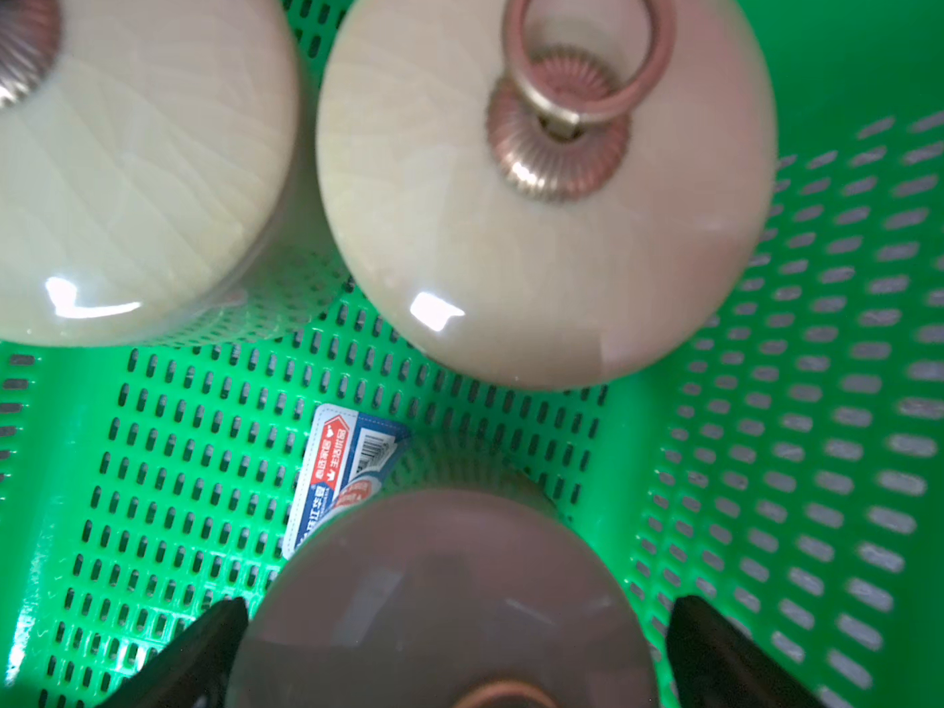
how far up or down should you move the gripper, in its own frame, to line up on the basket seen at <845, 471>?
Up by 1.0 inches
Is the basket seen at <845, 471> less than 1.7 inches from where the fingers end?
No
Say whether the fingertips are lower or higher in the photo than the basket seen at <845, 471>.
Lower
